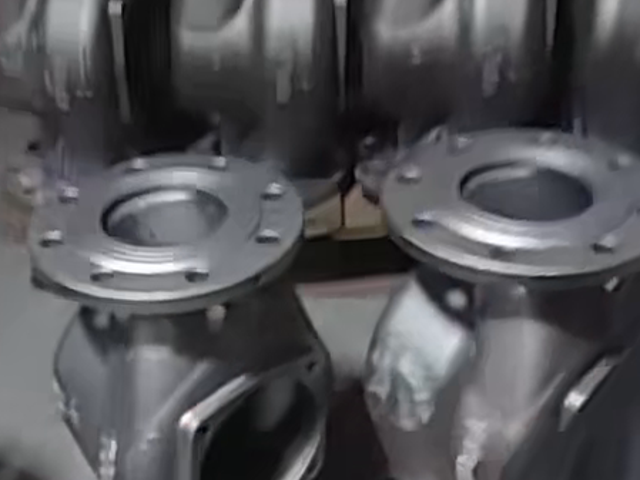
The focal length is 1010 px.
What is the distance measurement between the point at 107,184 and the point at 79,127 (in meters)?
0.349

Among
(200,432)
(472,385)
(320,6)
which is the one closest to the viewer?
(200,432)

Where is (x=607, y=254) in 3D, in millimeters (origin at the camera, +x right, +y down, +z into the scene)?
(201, 12, 751)

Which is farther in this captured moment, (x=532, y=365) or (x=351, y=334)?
(x=351, y=334)

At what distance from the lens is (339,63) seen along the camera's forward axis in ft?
4.137

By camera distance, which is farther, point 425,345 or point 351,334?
point 351,334

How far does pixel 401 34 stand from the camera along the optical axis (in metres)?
1.222

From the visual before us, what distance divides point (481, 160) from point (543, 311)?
17.3 centimetres

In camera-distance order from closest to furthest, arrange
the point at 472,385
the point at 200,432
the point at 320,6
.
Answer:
the point at 200,432 → the point at 472,385 → the point at 320,6

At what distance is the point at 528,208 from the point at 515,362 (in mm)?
120

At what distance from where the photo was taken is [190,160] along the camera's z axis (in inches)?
34.17

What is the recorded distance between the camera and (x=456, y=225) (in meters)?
0.781

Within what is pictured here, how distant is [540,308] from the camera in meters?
0.757

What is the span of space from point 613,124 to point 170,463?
75.7cm

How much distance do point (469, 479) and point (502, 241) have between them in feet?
0.689

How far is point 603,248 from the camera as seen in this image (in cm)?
75.5

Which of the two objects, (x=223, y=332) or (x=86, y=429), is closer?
(x=223, y=332)

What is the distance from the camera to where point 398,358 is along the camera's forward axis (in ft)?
2.847

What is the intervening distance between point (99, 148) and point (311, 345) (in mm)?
493

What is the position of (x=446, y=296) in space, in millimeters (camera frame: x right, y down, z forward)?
(103, 48, 854)

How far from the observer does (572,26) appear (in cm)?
122.4

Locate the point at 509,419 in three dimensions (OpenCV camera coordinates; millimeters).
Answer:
(145, 140, 798)

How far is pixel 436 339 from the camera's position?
86.9cm
